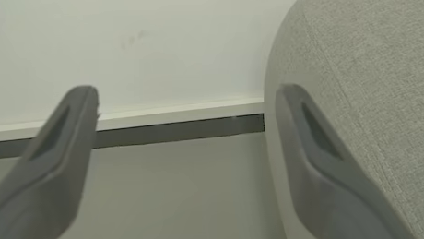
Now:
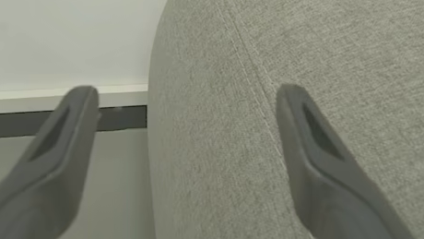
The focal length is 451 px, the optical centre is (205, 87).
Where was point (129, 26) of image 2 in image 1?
[242, 52]
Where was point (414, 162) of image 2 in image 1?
[416, 123]
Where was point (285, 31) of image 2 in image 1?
[353, 60]
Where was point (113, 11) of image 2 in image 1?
[230, 43]
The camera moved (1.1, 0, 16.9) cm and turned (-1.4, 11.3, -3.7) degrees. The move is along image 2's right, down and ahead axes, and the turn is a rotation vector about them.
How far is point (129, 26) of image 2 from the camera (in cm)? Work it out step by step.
Match in image 1: (242, 52)
Lens distortion: small
Without the rotation = (242, 52) rotated by (1.4, -11.3, 3.7) degrees = (155, 40)
Disparity in x = 155 - 129 = 26 px
Pixels from centre = 155 - 205 = -50 px
Depth = (focal length * move right - pixels from centre * move ahead) / disparity = (451 * 1.1 - (-50) * 16.9) / 26 = (496.1 - (-845)) / 26 = 1341.1 / 26 = 51.6 cm
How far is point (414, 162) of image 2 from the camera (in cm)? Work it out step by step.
Match in image 1: (416, 123)
Lens distortion: small
Without the rotation = (416, 123) rotated by (1.4, -11.3, 3.7) degrees = (313, 120)
Disparity in x = 313 - 414 = -101 px
Pixels from centre = 313 - 205 = 108 px
Depth = (focal length * move right - pixels from centre * move ahead) / disparity = (451 * 1.1 - 108 * 16.9) / (-101) = (496.1 - 1825.2) / (-101) = -1329.1 / (-101) = 13.2 cm
